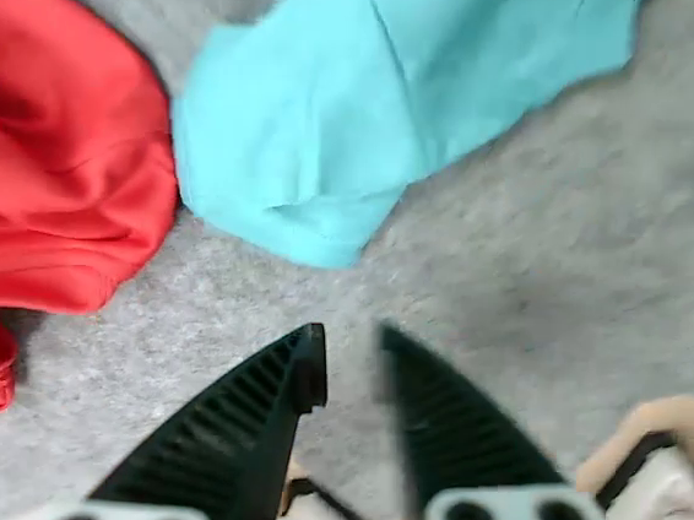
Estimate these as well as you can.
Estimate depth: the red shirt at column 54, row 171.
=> approx. 20.1 cm
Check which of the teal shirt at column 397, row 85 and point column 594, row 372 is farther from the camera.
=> point column 594, row 372
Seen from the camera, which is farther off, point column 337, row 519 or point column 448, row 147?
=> point column 337, row 519
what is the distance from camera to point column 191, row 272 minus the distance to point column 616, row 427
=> approx. -3.6 cm
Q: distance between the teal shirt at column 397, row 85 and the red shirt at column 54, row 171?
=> approx. 12.6 cm
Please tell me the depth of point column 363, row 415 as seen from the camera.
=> approx. 26.4 cm
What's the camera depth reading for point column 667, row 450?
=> approx. 26.5 cm
